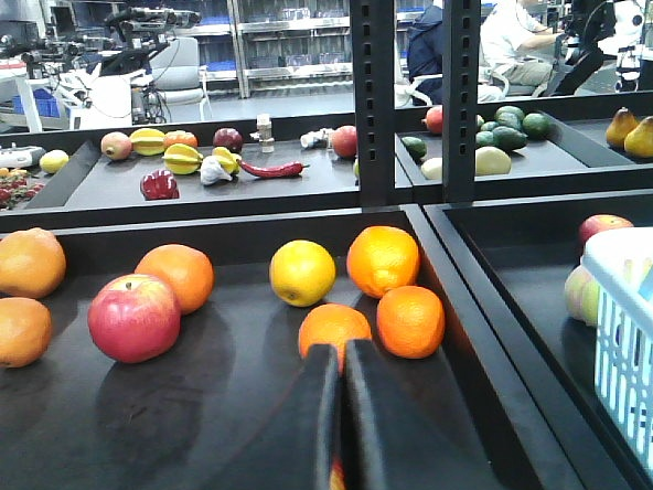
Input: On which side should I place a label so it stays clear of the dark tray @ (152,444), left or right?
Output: right
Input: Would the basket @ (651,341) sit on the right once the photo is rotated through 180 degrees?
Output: no
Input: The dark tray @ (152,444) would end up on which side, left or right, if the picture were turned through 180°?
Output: right
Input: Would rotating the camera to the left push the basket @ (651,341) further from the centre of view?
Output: yes
